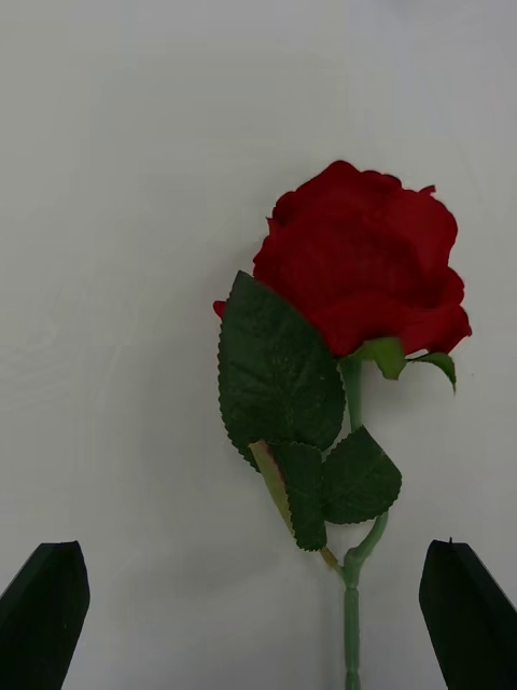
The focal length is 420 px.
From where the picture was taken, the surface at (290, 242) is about 14cm away.
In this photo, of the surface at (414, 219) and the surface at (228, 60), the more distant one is the surface at (228, 60).
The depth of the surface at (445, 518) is 19cm.
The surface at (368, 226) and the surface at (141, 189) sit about 10cm from each other.
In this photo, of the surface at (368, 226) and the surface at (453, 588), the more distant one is the surface at (368, 226).
